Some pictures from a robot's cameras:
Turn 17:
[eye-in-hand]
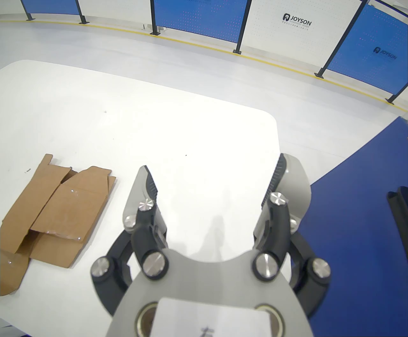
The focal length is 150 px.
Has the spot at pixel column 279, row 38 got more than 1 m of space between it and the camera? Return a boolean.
True

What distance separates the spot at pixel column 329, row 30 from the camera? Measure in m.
Approx. 2.042 m.

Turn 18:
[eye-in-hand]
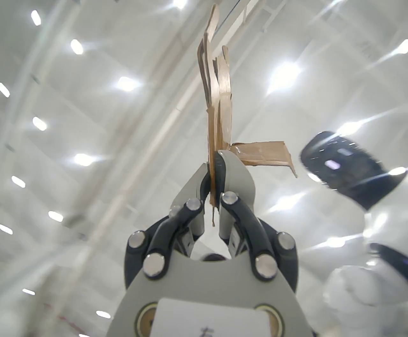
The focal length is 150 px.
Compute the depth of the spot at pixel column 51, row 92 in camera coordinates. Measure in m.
Approx. 3.285 m.

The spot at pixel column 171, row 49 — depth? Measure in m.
Approx. 4.000 m.

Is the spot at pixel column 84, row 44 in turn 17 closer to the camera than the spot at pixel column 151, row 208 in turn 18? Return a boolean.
True

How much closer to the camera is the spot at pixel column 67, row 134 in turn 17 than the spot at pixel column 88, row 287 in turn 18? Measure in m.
4.496 m.

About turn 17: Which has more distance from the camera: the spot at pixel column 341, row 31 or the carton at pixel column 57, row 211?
The spot at pixel column 341, row 31.

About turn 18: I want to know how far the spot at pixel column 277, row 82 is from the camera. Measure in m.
Approx. 4.116 m.

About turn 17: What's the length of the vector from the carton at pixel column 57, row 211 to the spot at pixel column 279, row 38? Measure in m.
Approx. 3.137 m.

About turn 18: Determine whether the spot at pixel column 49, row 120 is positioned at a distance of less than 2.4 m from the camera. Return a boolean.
False

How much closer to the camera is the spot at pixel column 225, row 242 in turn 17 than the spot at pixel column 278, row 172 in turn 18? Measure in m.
4.088 m.

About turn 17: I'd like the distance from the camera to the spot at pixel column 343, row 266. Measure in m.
Approx. 0.247 m.

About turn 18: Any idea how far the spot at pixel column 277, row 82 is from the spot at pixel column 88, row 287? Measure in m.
Approx. 8.966 m.

